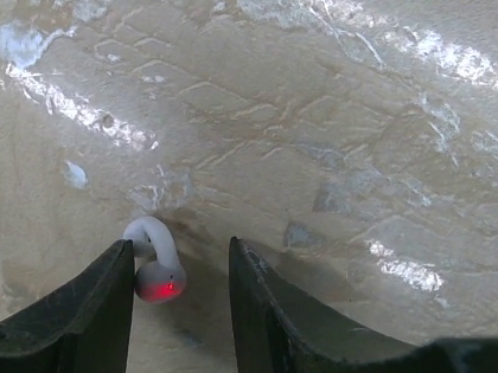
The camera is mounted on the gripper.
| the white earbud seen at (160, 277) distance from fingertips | 11 mm |
